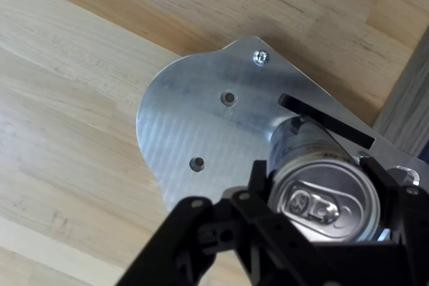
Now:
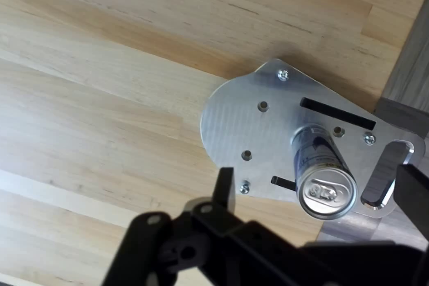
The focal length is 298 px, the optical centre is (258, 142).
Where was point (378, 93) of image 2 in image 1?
[379, 103]
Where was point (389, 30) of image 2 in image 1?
[401, 23]
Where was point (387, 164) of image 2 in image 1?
hidden
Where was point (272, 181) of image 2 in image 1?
hidden
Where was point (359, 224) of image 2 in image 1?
hidden
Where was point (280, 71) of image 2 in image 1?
[256, 52]
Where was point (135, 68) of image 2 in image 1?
[58, 24]
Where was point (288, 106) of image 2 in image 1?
[261, 103]
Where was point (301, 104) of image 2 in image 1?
[280, 102]
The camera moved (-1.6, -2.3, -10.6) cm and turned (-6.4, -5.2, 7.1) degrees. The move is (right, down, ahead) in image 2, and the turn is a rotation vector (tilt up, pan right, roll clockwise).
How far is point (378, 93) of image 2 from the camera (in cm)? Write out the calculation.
Match in image 1: (379, 103)
Lens distortion: small
With the camera's turn undone = (379, 103) rotated by (6.4, 5.2, -7.1) degrees = (407, 49)
Shift in y = 49 - 93 = -44 px
Pixels from centre = 49 - 142 = -93 px
Depth = (focal length · move down - pixels from centre · move ahead) / shift = (298 · (-2.3) - (-93) · (-10.6)) / (-44) = (-685.4 - 985.8) / (-44) = -1671.2 / (-44) = 38.0 cm
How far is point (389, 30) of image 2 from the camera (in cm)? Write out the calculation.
Match in image 1: (401, 23)
Lens distortion: small
With the camera's turn undone = (401, 23) rotated by (6.4, 5.2, -7.1) degrees = (425, -46)
Shift in y = -46 - 30 = -76 px
Pixels from centre = -46 - 142 = -188 px
Depth = (focal length · move down - pixels from centre · move ahead) / shift = (298 · (-2.3) - (-188) · (-10.6)) / (-76) = (-685.4 - 1992.8) / (-76) = -2678.2 / (-76) = 35.2 cm
